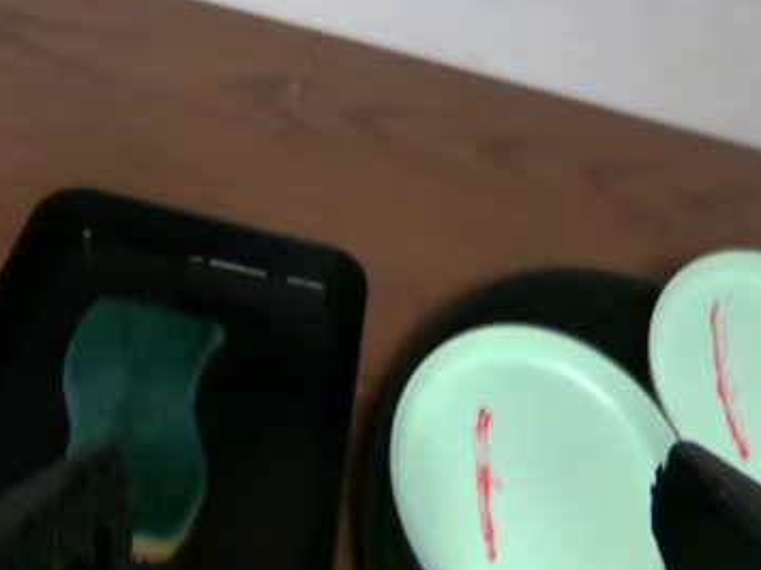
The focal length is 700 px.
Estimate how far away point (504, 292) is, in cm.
46.8
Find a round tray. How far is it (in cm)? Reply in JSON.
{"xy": [584, 303], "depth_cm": 48.8}
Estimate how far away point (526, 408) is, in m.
0.425
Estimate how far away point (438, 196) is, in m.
0.528
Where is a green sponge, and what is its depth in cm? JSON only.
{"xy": [140, 348], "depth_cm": 35.3}
